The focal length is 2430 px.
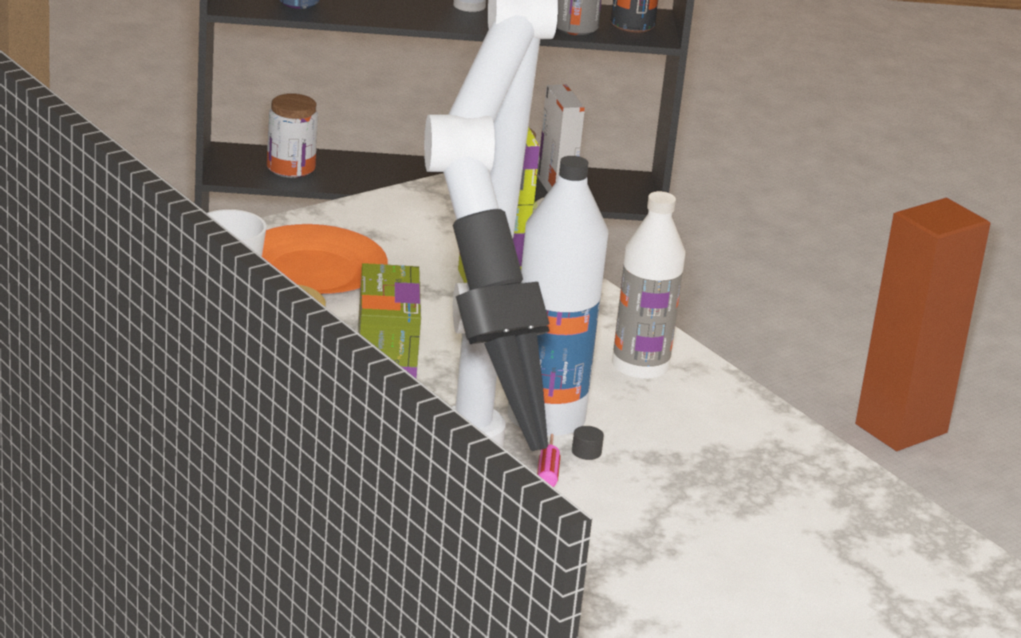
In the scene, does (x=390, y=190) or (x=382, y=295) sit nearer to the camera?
(x=382, y=295)

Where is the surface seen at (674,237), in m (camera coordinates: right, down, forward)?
(0.183, -0.091, 2.717)

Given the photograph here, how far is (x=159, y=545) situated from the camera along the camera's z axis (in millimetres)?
2337

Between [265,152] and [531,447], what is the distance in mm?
2027

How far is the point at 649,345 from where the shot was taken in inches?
108.73

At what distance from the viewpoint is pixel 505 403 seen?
2.706 meters

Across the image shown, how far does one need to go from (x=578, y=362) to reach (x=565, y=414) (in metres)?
0.064

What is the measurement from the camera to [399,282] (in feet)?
9.053

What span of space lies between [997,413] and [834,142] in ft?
3.599

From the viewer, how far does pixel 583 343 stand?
2611mm

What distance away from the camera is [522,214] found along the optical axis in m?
2.875

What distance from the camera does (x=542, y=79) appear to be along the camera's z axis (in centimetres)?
532.2

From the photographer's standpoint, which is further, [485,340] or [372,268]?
[372,268]

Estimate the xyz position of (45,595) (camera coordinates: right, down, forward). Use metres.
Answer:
(-0.498, 0.296, 2.600)

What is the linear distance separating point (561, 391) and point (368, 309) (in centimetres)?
24.1

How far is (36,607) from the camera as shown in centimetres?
262.8

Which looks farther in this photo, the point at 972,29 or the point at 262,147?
the point at 972,29
